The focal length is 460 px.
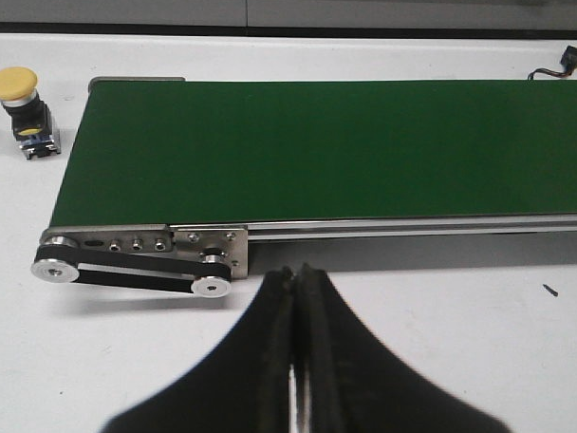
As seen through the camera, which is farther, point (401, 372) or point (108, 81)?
point (108, 81)

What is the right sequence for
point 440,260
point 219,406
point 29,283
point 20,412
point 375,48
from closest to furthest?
1. point 219,406
2. point 20,412
3. point 29,283
4. point 440,260
5. point 375,48

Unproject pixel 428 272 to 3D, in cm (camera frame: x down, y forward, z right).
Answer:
(4.5, 38.2, 11.4)

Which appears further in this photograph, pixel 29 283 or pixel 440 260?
pixel 440 260

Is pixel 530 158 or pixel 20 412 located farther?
pixel 530 158

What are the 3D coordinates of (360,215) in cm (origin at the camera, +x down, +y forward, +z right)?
(-0.1, 32.1, 5.0)

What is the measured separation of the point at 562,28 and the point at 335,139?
1.430 feet

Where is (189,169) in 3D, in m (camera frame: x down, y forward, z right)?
(-0.034, 0.339, -0.072)

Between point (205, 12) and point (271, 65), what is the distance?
0.10m

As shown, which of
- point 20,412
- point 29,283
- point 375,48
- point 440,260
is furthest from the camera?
point 375,48

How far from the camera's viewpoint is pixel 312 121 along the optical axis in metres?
0.38

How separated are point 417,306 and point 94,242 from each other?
0.24m

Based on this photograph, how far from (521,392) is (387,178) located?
174 mm

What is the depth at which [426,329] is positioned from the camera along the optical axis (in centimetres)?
35.2

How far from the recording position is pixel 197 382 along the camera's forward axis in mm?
69

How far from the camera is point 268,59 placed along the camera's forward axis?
1.765 feet

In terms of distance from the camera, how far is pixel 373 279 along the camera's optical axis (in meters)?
0.38

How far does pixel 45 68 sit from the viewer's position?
0.51 m

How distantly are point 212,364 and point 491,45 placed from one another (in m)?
0.62

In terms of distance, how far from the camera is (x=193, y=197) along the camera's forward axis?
1.061 feet

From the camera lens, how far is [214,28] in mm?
563

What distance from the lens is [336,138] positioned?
14.40 inches

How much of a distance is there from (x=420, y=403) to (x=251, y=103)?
1.135 ft
